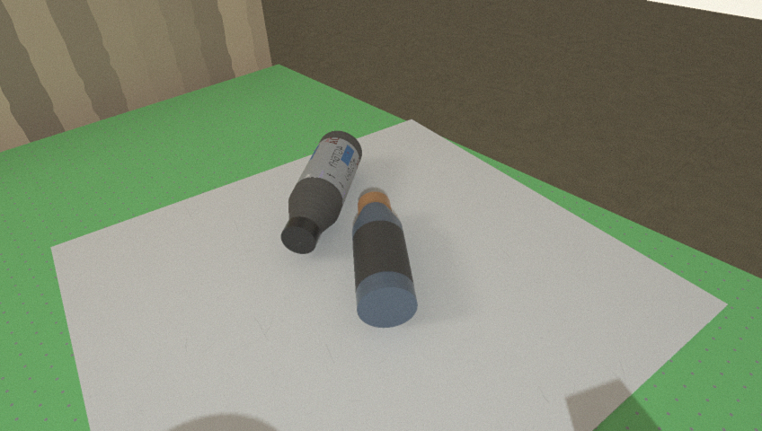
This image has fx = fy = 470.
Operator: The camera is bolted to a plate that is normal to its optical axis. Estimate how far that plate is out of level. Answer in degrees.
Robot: 52
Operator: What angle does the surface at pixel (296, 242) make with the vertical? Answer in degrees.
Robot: 0
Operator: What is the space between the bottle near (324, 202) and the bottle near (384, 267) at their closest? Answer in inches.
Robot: 0.6
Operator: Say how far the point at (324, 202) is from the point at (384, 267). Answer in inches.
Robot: 3.9
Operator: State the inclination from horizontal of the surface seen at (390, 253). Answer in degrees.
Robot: 16
